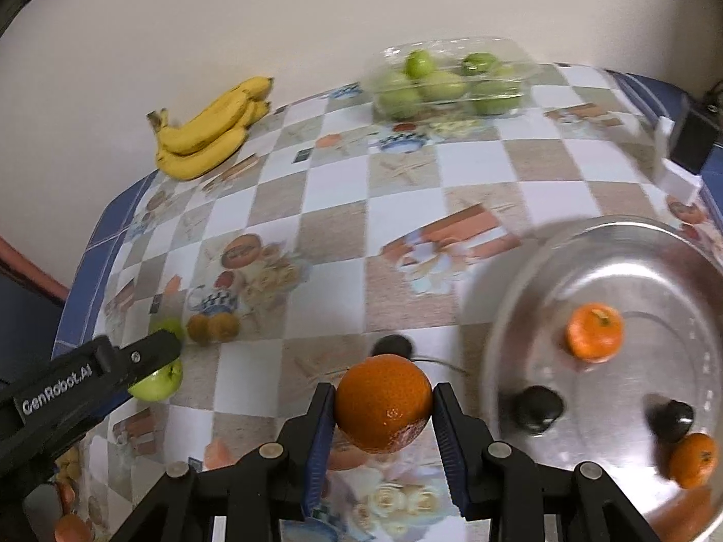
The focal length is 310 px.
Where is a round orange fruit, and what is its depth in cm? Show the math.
Pixel: (383, 401)
Opposite edges: (346, 435), (421, 370)
Size in the image = sqrt((421 - 346)^2 + (435 - 370)^2) = 99 px
True size ≈ 3.6 cm
Depth = focal length * true size / size in the image = 310 * 3.6 / 99 = 11.3 cm
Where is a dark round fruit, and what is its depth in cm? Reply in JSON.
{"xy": [537, 406], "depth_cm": 15.2}
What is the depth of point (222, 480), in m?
0.06
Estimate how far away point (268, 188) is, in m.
0.31
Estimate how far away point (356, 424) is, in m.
0.10
